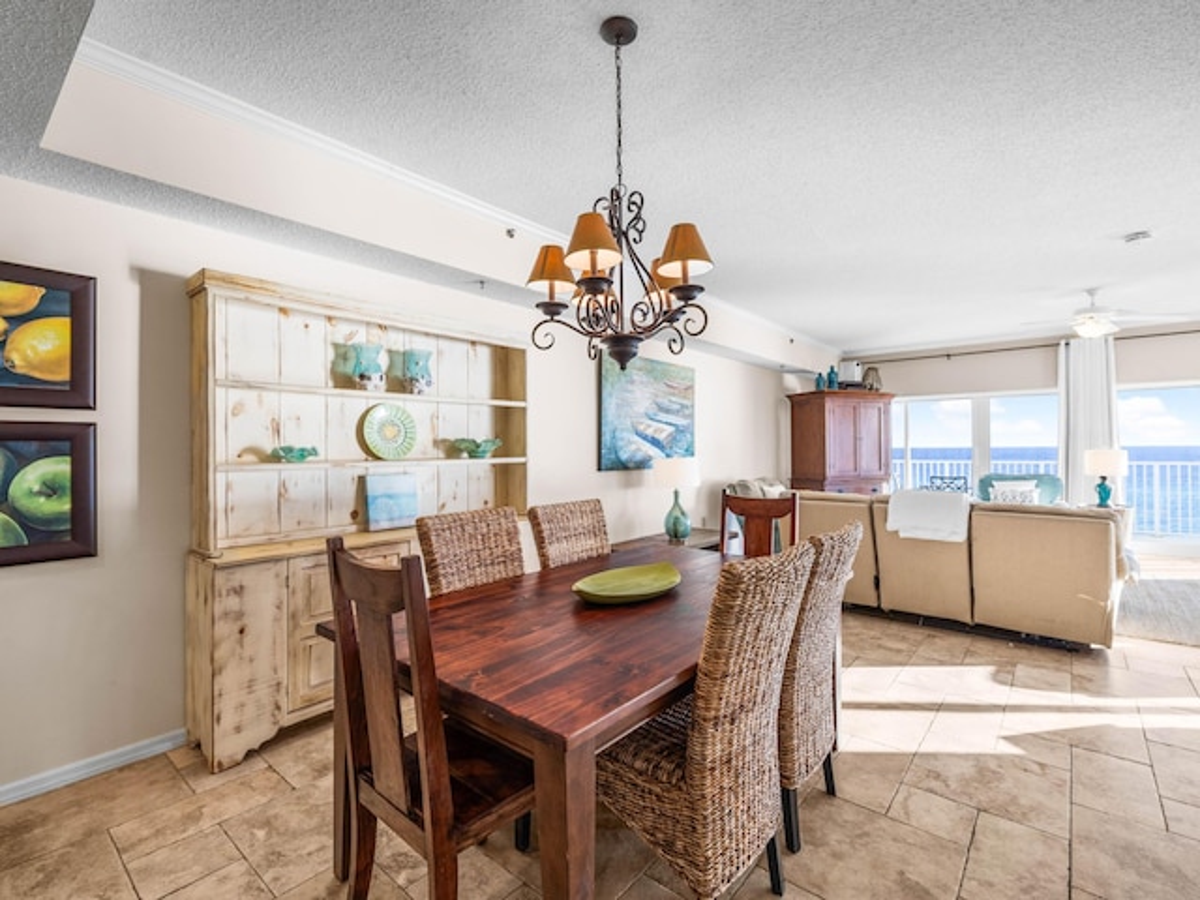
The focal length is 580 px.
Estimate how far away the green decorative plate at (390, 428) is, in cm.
303.3
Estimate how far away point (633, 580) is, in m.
2.025
